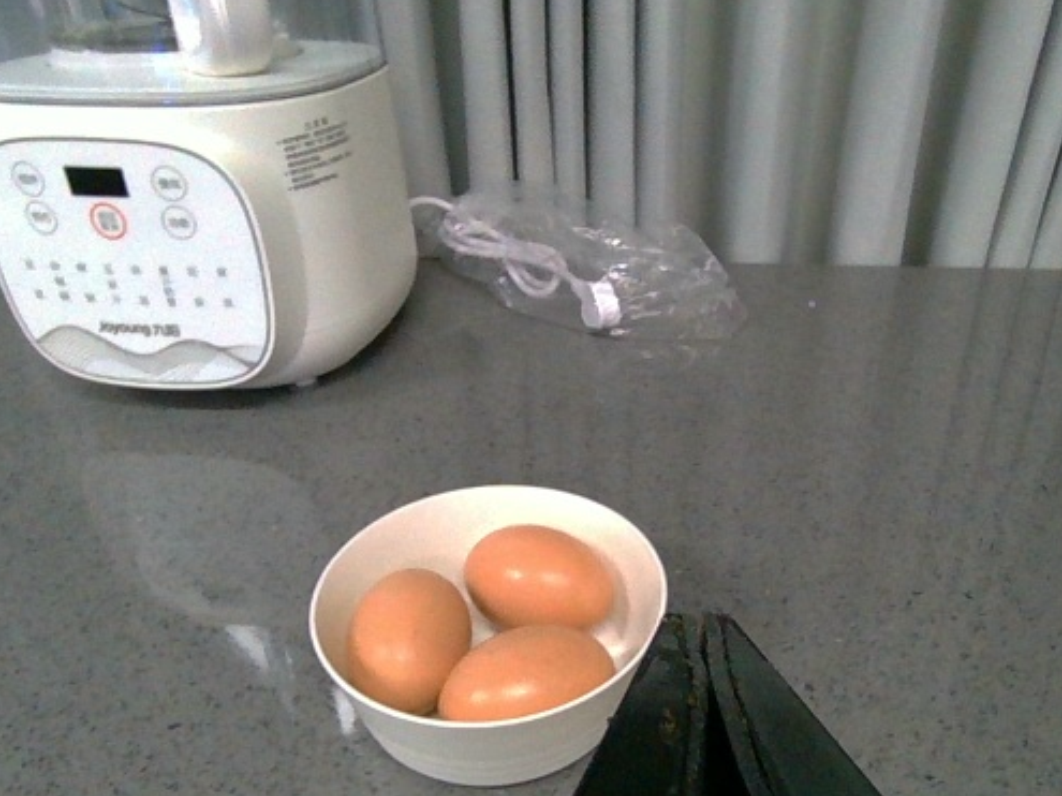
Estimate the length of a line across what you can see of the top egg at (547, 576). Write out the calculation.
Physical span ≈ 5.4 cm
Opposite edges: (464, 576), (610, 576)
Apparent span = 610 − 464 = 146 px
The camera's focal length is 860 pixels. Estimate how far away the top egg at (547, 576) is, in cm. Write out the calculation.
Distance from the camera = focal length × physical span ÷ apparent span = 860 × 5.4 ÷ 146 = 31.8 cm
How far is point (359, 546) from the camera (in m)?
0.306
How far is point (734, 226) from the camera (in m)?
0.708
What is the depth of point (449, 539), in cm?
33.0
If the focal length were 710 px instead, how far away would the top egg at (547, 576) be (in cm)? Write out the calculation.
Distance from the camera = focal length × physical span ÷ apparent span = 710 × 5.4 ÷ 146 = 26.3 cm
